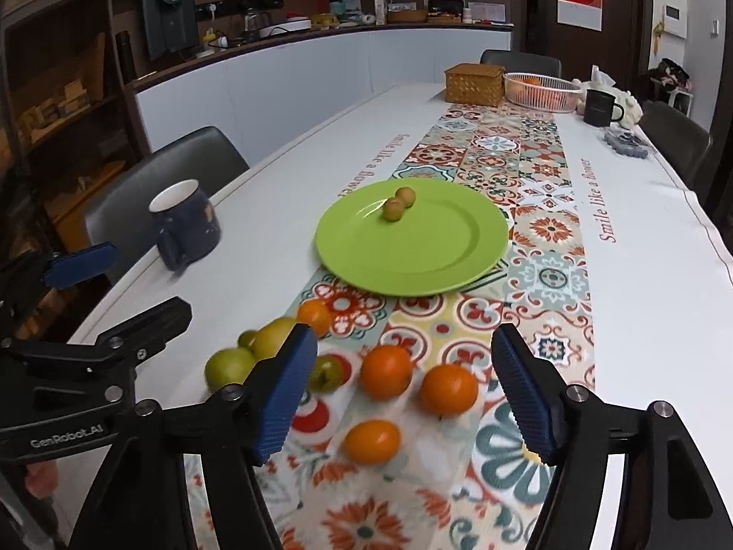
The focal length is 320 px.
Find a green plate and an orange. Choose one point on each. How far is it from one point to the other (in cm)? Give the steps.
Green plate: pixel (450, 238), depth: about 36.9 cm
Orange: pixel (386, 373), depth: about 20.9 cm
Offset across the image: about 11.4 cm
Depth offset = 36.9 - 20.9 = 16.0 cm
Distance = sqrt(offset across the image^2 + depth offset^2) = sqrt(11.4^2 + 16.0^2) = 19.6 cm
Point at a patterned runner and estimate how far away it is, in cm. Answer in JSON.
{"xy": [461, 491], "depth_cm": 16.5}
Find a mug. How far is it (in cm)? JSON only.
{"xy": [182, 212], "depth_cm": 32.6}
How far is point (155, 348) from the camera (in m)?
0.102
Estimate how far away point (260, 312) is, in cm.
29.8
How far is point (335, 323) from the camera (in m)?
0.287
